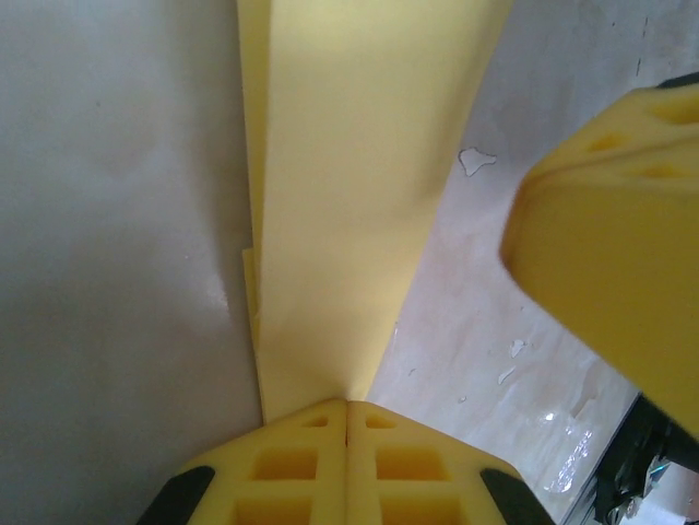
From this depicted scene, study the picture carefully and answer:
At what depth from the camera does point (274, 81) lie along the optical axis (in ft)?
0.185

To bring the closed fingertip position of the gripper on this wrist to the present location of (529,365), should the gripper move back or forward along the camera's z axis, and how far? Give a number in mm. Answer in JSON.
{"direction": "forward", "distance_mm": 64}

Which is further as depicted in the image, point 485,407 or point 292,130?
point 485,407

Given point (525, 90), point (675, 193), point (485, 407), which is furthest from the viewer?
point (485, 407)

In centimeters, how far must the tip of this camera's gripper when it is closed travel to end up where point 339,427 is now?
1.7

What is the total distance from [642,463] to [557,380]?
0.167 m

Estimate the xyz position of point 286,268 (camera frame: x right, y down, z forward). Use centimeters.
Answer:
(-0.9, 0.0, 7.0)

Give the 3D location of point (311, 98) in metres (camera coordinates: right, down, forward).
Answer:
(-0.004, -0.023, 0.059)

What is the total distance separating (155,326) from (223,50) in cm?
4.1

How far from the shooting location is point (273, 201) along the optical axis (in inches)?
2.54

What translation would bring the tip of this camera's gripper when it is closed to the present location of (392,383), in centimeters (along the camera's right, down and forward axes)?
(1.2, -0.6, 1.1)

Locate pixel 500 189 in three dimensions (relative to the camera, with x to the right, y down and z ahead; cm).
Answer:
(4.4, -2.1, 11.9)

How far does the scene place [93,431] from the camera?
0.061m

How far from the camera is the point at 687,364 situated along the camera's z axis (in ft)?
0.156

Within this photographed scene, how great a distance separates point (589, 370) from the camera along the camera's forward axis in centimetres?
20.7

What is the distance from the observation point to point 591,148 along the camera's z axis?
0.197 ft

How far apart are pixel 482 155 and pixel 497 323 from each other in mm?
54

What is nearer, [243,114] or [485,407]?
[243,114]

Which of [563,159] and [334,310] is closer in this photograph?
[563,159]

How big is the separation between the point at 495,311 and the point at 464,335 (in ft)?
0.053

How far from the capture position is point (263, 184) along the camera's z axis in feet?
0.207

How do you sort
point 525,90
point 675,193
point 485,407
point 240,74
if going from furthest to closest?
1. point 485,407
2. point 525,90
3. point 240,74
4. point 675,193

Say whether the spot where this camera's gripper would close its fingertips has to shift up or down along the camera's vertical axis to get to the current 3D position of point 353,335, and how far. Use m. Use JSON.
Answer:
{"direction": "up", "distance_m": 0.021}

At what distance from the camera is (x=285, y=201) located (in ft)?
0.213

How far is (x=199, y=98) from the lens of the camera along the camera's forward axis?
6.1cm

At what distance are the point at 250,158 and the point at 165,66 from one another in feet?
0.054
